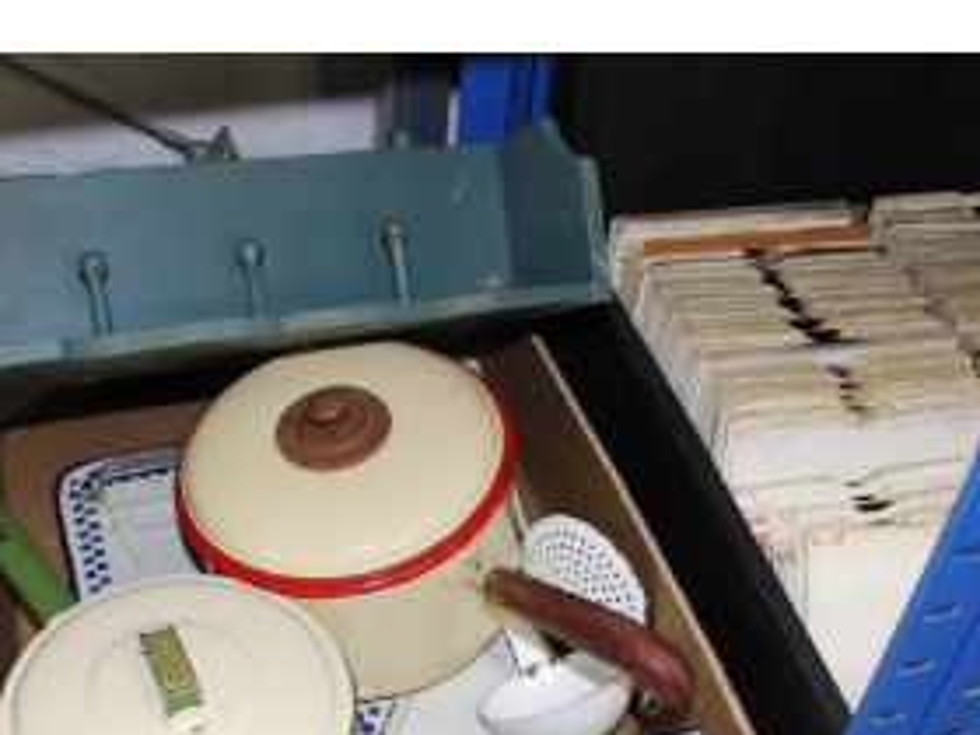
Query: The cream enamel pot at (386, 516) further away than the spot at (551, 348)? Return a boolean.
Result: False
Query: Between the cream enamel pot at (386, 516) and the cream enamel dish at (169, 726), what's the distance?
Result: 16.6cm
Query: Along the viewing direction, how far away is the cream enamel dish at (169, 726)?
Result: 94.4cm
